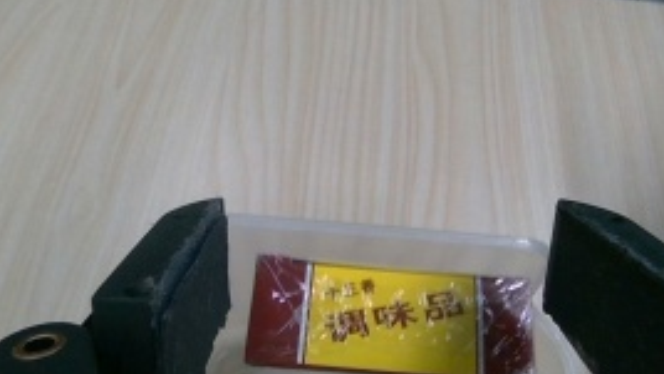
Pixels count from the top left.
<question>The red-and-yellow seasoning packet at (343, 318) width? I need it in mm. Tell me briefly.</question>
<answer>Just about 18 millimetres.</answer>
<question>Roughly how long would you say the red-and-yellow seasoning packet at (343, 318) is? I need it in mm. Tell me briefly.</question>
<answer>Around 49 millimetres, longest side.</answer>
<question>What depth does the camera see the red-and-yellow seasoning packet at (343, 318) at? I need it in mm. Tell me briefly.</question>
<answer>Maybe 93 millimetres.</answer>
